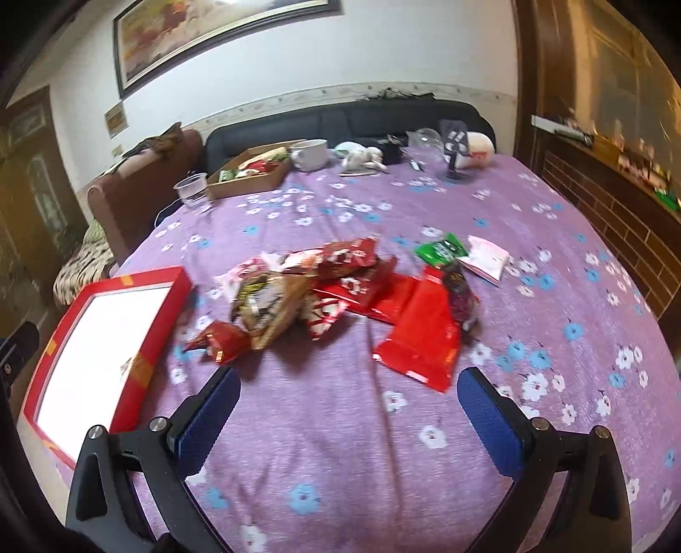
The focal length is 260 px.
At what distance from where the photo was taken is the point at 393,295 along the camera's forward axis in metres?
0.23

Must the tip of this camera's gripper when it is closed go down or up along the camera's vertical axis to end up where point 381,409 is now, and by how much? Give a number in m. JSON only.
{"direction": "down", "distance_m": 0.047}

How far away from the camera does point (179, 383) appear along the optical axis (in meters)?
0.19

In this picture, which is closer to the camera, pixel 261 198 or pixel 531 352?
pixel 531 352

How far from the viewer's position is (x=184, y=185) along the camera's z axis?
46.2cm

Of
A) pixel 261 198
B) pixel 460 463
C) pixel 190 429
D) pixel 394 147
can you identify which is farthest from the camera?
pixel 394 147

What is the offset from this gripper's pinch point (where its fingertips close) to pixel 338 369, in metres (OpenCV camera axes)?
(-0.008, 0.024, 0.073)

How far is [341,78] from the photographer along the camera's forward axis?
126.2 centimetres

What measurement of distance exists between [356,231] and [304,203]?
132mm

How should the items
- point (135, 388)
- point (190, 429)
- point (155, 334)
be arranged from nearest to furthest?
1. point (190, 429)
2. point (135, 388)
3. point (155, 334)

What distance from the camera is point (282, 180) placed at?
0.53 meters

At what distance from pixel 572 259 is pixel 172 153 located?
1.85 meters

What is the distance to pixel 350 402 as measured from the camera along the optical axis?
18.0 cm

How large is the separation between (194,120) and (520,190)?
211.6 centimetres

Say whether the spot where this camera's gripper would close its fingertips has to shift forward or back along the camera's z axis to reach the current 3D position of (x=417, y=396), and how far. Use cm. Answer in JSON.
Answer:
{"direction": "forward", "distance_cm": 4.9}

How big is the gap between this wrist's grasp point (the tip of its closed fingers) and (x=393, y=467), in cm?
8.2

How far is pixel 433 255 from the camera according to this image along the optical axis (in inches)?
10.89

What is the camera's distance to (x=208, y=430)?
0.07 m

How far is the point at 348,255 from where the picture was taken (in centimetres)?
22.2

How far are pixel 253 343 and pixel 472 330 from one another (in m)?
0.18

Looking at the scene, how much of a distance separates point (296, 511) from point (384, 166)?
56.1 centimetres

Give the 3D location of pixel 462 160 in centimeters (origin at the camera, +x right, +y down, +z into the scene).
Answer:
(24.5, -28.3, 46.9)

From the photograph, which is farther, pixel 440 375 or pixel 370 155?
pixel 370 155

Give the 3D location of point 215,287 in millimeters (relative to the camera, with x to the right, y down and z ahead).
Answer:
(-160, -7, 289)

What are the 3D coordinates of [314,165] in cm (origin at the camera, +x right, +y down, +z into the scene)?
(-7.5, -29.1, 54.9)

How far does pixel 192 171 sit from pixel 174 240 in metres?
1.41

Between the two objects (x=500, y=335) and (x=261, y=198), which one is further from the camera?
(x=261, y=198)
